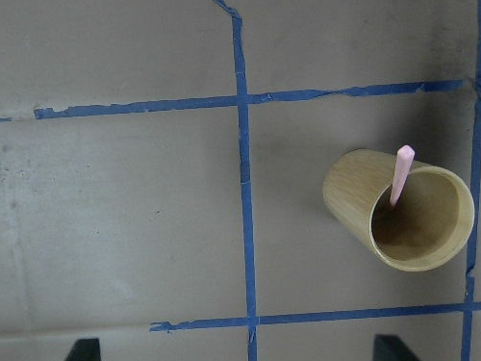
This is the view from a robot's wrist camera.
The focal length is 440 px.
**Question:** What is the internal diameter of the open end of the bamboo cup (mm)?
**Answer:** 75

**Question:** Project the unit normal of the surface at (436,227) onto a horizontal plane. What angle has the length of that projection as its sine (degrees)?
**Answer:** 88

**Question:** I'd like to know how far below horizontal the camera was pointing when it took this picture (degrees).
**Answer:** 78

